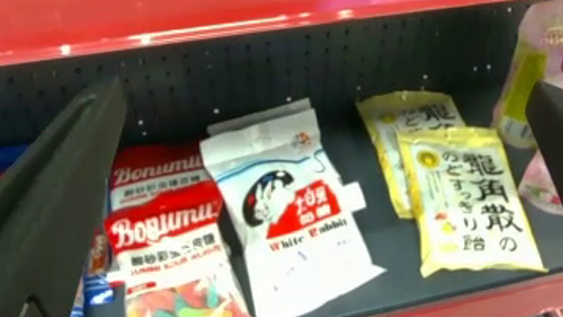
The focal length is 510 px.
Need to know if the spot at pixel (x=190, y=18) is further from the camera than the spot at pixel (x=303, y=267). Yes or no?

No

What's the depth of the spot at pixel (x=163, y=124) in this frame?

26.9 inches

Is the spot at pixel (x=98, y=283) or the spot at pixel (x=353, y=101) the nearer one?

The spot at pixel (x=98, y=283)

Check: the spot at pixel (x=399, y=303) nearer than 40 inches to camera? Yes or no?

Yes

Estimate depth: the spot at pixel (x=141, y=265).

20.9 inches

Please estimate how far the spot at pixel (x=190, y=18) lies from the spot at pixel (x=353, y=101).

20.9 inches

